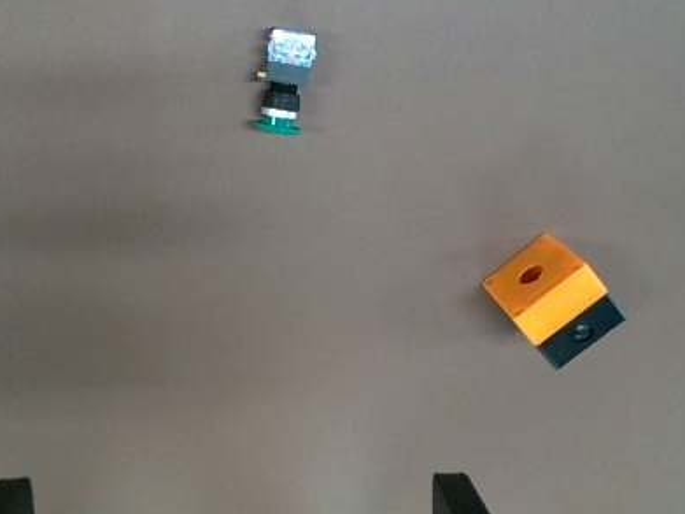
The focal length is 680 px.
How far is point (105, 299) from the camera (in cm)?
59.0
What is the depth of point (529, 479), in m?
0.688
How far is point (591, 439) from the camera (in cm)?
67.5
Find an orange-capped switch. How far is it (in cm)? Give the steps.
Position in the image: (545, 288)
Edges: (519, 255), (589, 342)
Apparent size = √((589 - 519)² + (342 - 255)²) = 112 px
Real size ≈ 9.2 cm
Depth = focal length · real size / apparent size = 680 · 9.2 / 112 = 55.9 cm
